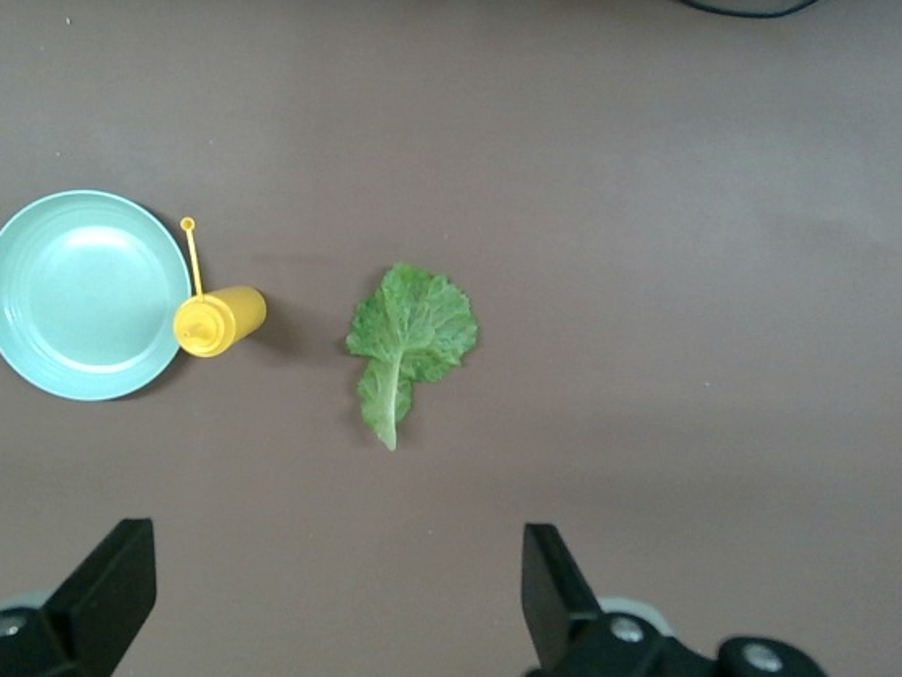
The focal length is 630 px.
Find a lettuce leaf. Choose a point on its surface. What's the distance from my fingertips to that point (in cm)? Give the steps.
Where the fingertips would meet: pixel (345, 537), depth ~ 16.4 cm
Lettuce leaf: pixel (412, 330), depth ~ 59.9 cm
Ahead = object depth - fingertip depth = 59.9 - 16.4 = 43.5 cm
Right of the fingertips ~ 3.5 cm
Down from the fingertips ~ -3.9 cm
Distance = sqrt(ahead**2 + right**2 + down**2) = sqrt(43.5**2 + 3.5**2 + (-3.9)**2) = 43.8 cm
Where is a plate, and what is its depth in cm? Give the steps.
Location: (85, 273)
Edge pixels: (61, 396), (105, 193)
Span in pixels = sqrt((105 - 61)**2 + (396 - 193)**2) = 208 px
Physical span ~ 19.8 cm
Depth = focal length * physical span / span in pixels = 630 * 19.8 / 208 = 60.0 cm
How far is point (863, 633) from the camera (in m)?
0.645
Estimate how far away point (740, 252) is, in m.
0.611
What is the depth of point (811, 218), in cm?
60.9
